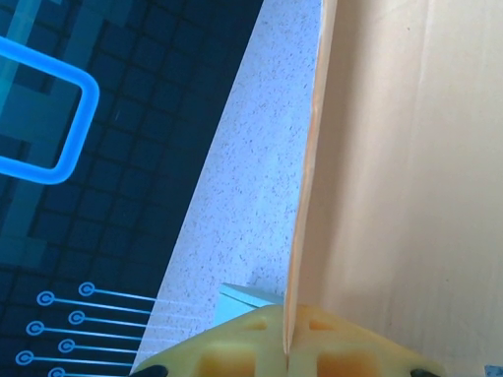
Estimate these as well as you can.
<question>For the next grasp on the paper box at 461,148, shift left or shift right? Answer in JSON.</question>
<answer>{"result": "right"}</answer>
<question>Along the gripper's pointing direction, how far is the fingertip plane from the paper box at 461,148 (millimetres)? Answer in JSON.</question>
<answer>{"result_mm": 61}</answer>
